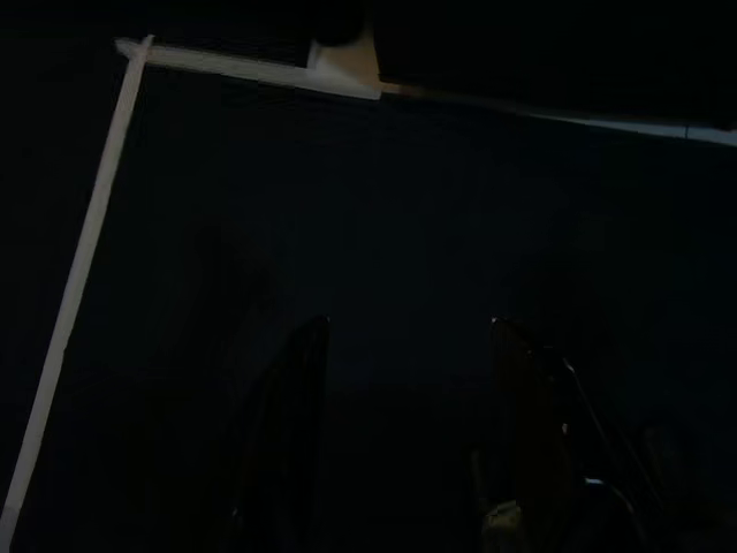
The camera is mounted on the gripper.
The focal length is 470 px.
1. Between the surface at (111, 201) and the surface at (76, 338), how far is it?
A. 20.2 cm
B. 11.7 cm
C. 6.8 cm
A.
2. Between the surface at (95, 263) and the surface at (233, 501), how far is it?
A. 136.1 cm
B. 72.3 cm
B.
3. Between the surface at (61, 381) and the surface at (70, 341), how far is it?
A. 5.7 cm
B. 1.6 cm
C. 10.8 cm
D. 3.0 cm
A.
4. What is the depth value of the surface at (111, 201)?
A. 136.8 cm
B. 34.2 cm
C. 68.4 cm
C.
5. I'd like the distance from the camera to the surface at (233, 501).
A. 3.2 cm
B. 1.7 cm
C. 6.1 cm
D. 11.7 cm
C.
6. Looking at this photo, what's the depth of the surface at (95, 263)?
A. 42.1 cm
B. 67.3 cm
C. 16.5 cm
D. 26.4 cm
B.
